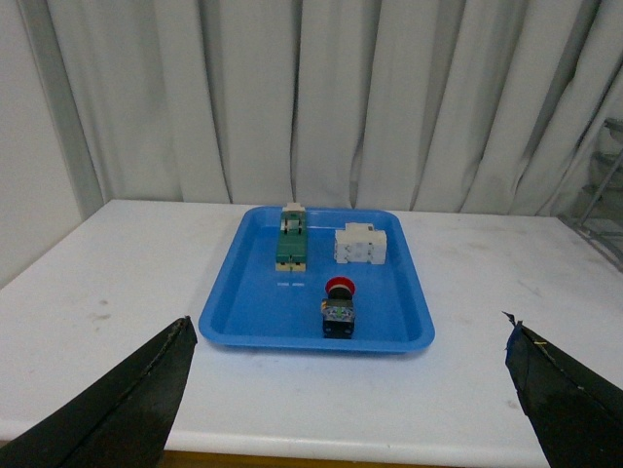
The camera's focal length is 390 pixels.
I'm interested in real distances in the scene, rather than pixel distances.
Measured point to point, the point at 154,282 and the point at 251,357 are 20.6 centimetres apart.
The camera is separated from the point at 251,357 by 42.9 centimetres.
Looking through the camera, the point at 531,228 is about 69.9 centimetres away.
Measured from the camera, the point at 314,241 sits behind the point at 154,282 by 9.2 centimetres.
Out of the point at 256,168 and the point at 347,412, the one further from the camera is the point at 256,168.
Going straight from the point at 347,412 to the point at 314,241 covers 31.2 centimetres.
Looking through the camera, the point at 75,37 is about 59.2 centimetres away.
